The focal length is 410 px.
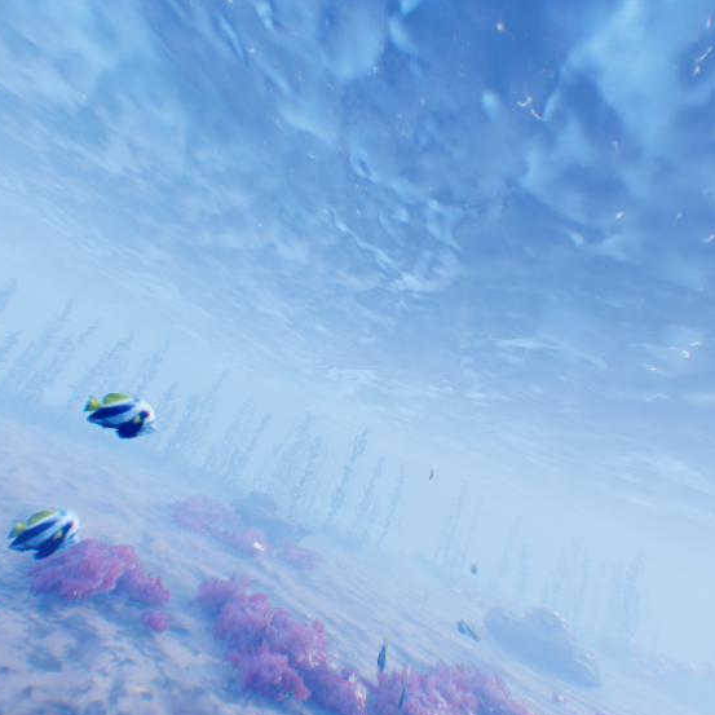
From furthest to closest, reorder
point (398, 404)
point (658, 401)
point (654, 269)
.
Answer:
point (398, 404) > point (658, 401) > point (654, 269)

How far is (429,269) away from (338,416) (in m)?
47.6

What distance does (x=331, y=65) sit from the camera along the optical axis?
10.5 metres

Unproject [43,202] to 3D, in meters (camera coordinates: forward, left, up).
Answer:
(29.08, 21.28, 10.62)

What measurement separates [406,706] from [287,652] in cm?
235

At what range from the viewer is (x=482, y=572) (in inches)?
3031

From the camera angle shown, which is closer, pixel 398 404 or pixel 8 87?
pixel 8 87

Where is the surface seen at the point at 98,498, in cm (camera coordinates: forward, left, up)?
(1464, 875, -476)

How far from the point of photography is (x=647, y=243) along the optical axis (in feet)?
37.1

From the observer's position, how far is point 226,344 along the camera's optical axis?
47315mm

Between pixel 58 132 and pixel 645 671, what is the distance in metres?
44.3

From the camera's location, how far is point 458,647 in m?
15.0

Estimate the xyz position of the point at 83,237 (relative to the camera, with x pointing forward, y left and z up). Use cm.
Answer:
(3259, 2086, 927)

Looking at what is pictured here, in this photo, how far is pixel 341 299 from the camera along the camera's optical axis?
76.7 ft

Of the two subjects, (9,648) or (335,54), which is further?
(335,54)

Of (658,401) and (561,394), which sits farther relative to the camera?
(561,394)

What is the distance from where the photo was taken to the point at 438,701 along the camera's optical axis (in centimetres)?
840

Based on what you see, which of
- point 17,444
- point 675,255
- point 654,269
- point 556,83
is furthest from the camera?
point 17,444

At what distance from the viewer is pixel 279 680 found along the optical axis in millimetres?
7085

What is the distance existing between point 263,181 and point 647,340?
52.8ft

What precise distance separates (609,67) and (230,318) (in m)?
33.0

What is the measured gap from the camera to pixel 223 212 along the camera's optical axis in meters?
20.0

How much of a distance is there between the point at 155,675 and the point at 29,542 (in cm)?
279
